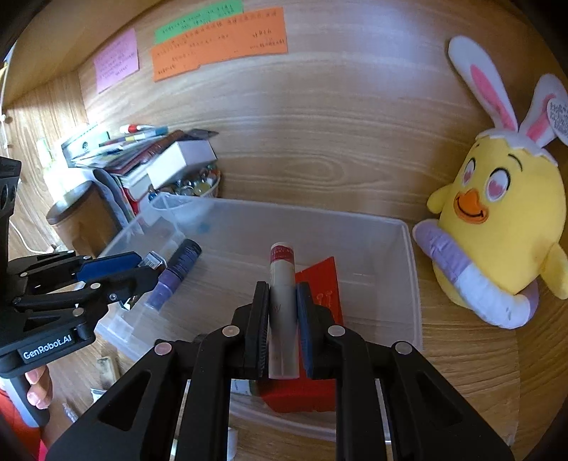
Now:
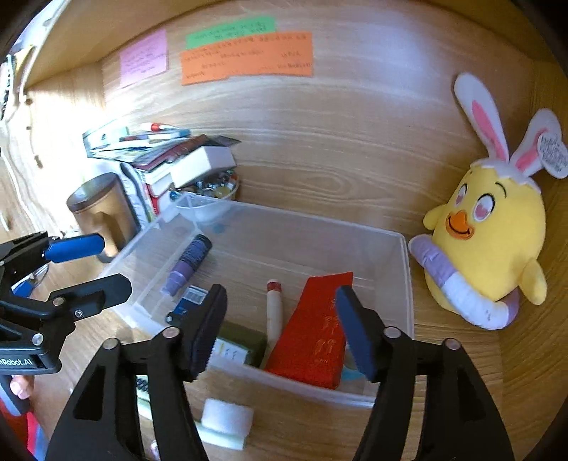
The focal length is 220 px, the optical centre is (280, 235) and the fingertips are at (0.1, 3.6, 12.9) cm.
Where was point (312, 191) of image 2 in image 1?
[300, 179]
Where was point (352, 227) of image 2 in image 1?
[347, 216]
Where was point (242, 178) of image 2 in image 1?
[224, 172]
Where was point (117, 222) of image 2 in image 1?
[96, 231]
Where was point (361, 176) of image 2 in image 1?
[353, 158]
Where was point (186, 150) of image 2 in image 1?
[159, 148]
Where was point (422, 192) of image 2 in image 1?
[423, 171]
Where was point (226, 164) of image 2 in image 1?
[205, 158]
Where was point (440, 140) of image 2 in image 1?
[438, 112]
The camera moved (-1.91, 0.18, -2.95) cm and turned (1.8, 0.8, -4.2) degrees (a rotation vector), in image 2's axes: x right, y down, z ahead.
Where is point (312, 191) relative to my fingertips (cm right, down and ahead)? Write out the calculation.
In image 1: (300, 179)
Lens distortion: too large to triangulate
Estimated depth ≈ 32.0 cm
Right of the camera ≈ 4.8 cm
Down from the camera ≈ -6.5 cm
Offset = (right, down, depth) - fingertips = (4.8, -6.5, 32.0) - (0.1, 3.6, 12.9) = (4.7, -10.1, 19.1) cm
Would the fingertips close on that exact spot? no
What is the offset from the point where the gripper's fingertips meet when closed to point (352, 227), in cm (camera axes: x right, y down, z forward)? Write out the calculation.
In image 1: (347, 216)
Lens distortion: too large to triangulate
Estimated depth ≈ 20.6 cm
Right of the camera ≈ 7.0 cm
Down from the camera ≈ -0.8 cm
Offset = (right, down, depth) - fingertips = (7.0, -0.8, 20.6) - (0.1, 3.6, 12.9) = (6.9, -4.4, 7.7) cm
Would the fingertips close on that exact spot? no
